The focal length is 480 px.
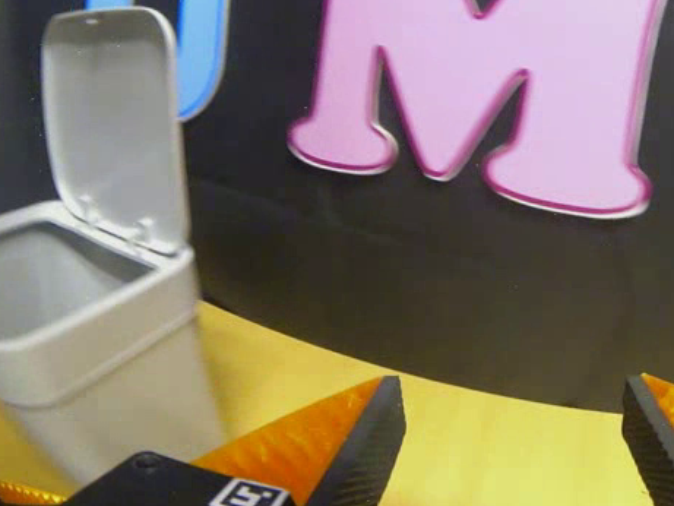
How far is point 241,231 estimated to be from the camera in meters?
0.589

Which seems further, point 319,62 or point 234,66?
point 234,66

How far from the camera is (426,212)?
0.453 meters

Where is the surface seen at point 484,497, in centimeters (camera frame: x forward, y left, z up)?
(39.7, -11.9, -28.5)

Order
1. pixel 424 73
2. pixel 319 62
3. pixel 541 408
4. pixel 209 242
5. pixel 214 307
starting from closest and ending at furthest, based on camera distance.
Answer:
pixel 424 73 < pixel 319 62 < pixel 541 408 < pixel 209 242 < pixel 214 307

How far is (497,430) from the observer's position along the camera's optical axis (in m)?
0.496

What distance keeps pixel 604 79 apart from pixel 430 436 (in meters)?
0.459

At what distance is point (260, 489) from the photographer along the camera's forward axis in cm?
8.8

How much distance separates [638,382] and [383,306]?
1.423 ft

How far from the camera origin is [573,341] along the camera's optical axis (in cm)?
46.3

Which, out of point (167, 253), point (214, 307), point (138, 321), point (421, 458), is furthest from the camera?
point (214, 307)

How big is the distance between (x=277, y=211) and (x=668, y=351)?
19.06 inches

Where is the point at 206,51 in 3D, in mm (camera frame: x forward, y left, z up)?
(475, 165, 242)

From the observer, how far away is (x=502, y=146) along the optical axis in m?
0.381

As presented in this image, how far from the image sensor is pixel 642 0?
26.3 cm

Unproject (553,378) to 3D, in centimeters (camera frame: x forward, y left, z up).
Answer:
(50.5, -24.7, -18.1)

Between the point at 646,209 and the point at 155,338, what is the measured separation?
424mm

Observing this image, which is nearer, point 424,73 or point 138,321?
point 138,321

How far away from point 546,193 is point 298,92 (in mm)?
269

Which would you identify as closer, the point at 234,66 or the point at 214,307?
the point at 234,66

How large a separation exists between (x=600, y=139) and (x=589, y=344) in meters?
0.265

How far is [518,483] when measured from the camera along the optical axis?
1.349ft

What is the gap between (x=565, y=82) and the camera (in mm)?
327
